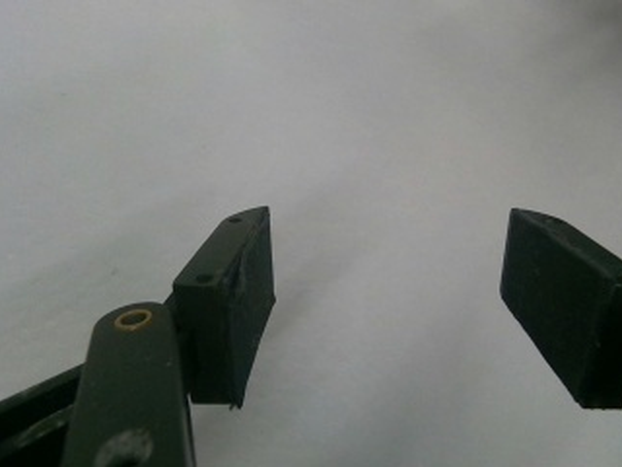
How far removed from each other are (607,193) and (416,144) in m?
0.109

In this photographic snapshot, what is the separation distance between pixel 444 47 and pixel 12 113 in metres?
0.187

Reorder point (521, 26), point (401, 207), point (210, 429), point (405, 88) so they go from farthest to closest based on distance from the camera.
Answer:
point (521, 26), point (405, 88), point (401, 207), point (210, 429)

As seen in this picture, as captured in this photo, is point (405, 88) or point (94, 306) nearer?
point (94, 306)

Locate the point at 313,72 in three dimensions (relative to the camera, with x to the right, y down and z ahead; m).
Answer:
(0.002, -0.070, 0.184)

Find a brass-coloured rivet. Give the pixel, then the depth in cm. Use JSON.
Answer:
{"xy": [133, 320], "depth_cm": 7.1}

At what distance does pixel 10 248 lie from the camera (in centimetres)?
13.2

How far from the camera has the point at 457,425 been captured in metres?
0.143

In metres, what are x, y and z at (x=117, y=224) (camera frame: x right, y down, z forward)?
(-0.062, -0.003, 0.142)

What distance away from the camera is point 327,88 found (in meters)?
0.183

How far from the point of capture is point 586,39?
24.8 cm

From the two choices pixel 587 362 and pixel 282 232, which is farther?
pixel 282 232

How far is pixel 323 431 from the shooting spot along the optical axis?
133mm

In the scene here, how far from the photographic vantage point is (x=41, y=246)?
0.440 ft

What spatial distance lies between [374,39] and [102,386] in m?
0.192

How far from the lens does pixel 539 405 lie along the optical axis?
153 millimetres

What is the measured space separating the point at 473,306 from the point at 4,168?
0.168 meters

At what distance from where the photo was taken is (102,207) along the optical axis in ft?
0.468
